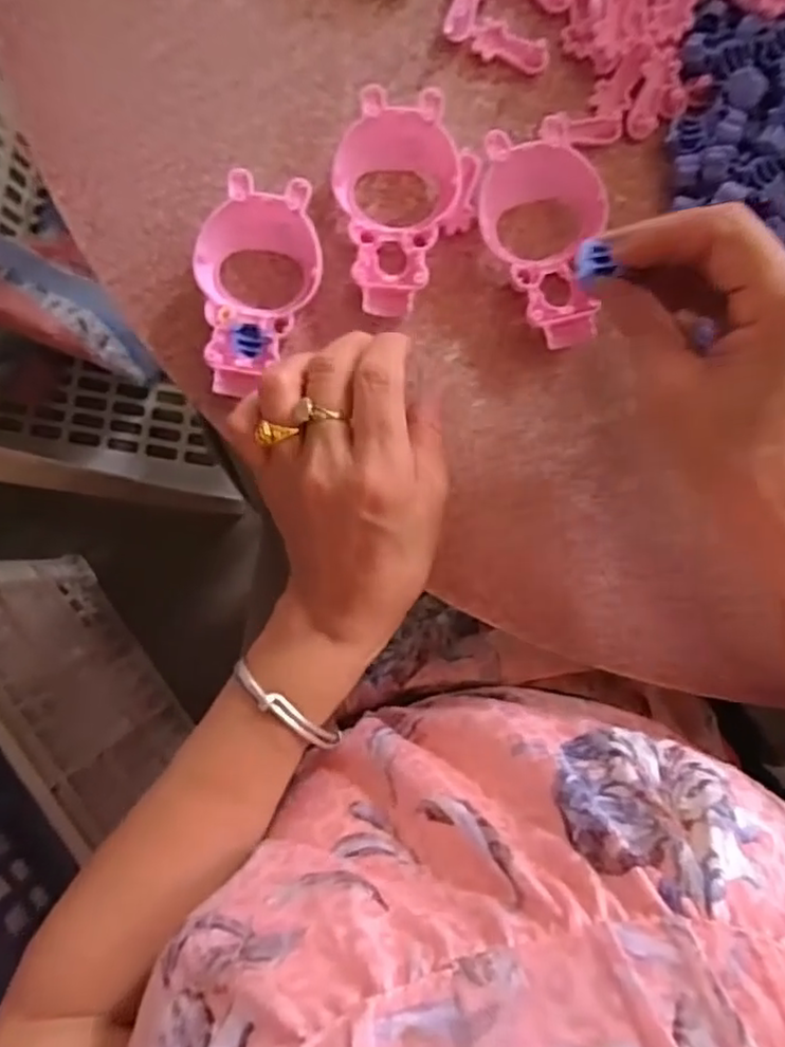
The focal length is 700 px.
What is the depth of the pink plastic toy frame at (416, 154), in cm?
34.8
